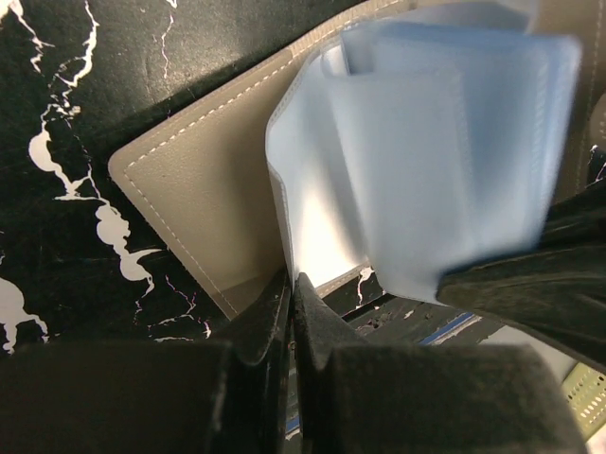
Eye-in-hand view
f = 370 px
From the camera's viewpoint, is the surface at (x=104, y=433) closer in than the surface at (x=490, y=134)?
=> yes
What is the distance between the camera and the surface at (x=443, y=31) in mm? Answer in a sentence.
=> I'd say 89 mm.
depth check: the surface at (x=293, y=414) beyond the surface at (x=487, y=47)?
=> yes
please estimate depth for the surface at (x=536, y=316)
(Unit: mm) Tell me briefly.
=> Close to 114 mm.
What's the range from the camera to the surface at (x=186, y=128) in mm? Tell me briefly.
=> About 101 mm from the camera.
